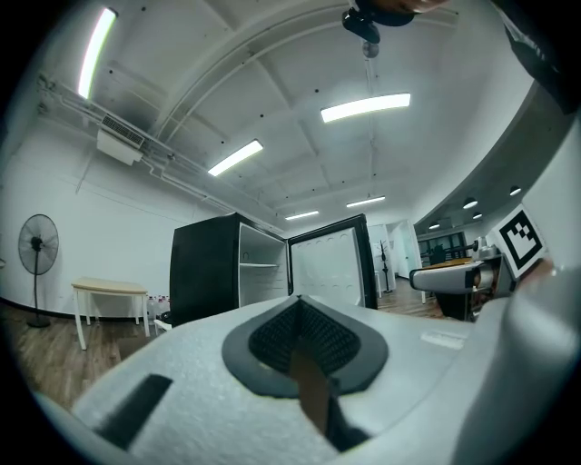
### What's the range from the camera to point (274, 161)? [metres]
3.18 metres

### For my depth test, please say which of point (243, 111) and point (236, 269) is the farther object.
point (243, 111)

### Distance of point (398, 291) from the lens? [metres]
3.13 metres

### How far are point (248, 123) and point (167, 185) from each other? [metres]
2.20 metres

